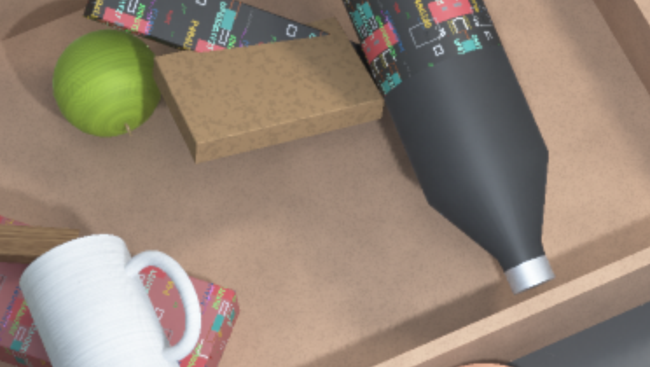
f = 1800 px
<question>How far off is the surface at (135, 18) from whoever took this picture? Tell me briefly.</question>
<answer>The distance from the camera to the surface at (135, 18) is 1.23m.</answer>
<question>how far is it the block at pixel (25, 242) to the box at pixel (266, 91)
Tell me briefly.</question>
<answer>From the block at pixel (25, 242) to the box at pixel (266, 91) it is 0.19m.</answer>
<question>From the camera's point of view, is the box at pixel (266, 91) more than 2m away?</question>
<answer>no</answer>
